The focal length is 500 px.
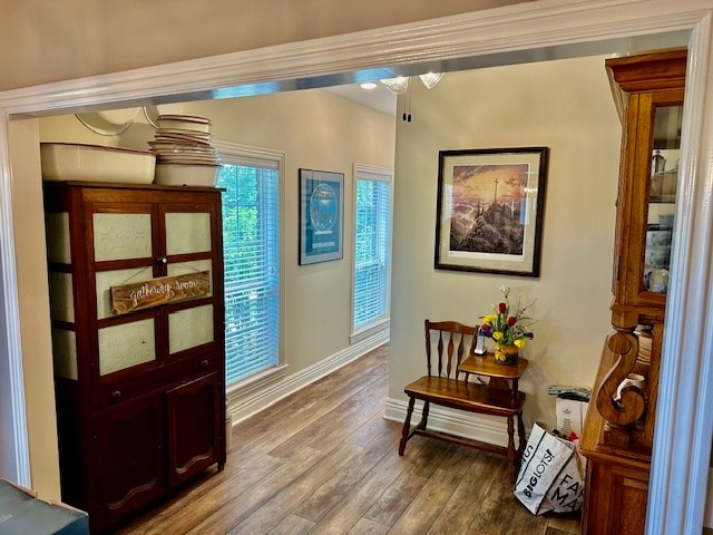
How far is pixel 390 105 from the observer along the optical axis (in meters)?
5.29

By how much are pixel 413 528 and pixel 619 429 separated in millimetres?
1466

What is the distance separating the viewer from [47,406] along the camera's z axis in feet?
7.23

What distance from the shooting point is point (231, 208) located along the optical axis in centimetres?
369

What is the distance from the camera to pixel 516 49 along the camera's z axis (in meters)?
1.09

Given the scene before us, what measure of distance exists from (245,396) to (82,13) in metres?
2.94

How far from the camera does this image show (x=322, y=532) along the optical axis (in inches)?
102

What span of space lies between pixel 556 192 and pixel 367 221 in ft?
9.04

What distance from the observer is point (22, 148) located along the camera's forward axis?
6.56 ft

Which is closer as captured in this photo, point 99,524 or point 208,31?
point 208,31

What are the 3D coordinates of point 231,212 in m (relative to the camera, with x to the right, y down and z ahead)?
(-0.92, -0.40, 3.69)

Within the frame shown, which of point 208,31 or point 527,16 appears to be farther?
point 208,31

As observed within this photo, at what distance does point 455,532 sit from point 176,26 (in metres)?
2.60

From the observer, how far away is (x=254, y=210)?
3932 millimetres

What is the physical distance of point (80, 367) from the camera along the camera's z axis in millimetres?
2277

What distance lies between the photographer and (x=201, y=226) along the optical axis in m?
2.81

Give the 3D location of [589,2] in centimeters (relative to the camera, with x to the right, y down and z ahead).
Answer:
(46, -53, 100)

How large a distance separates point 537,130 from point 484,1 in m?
2.30

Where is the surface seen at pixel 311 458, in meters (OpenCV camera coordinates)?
(-0.30, 1.27, 3.35)

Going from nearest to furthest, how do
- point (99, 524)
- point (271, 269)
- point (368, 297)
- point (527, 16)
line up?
point (527, 16)
point (99, 524)
point (271, 269)
point (368, 297)

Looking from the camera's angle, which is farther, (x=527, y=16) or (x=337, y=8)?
(x=337, y=8)

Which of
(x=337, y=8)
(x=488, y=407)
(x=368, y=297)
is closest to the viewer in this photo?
(x=337, y=8)

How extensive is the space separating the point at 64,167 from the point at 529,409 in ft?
10.1
